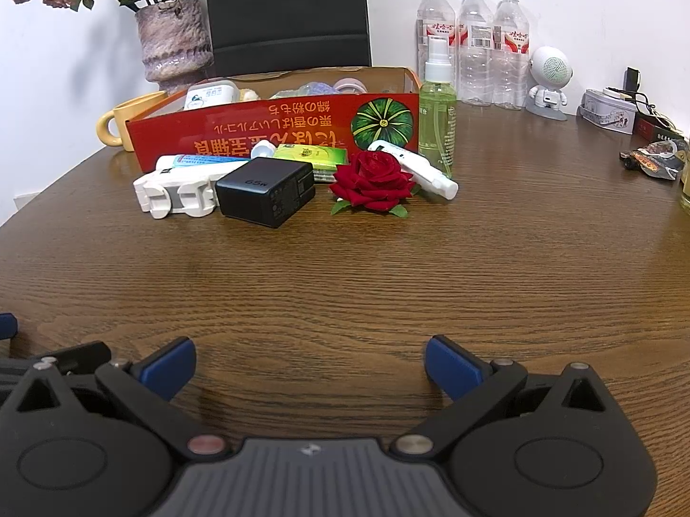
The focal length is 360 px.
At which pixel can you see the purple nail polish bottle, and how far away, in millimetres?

This image doesn't seem to have a purple nail polish bottle in it.

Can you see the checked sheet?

no

Can you see a green spray bottle?

yes

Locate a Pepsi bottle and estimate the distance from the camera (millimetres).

The camera can't see the Pepsi bottle from here.

Locate a red box and estimate the distance from the camera (millimetres).

<274, 124>, 323 millimetres

What gripper opening do I need for the black charger near <265, 193>, in millimetres?

77 millimetres

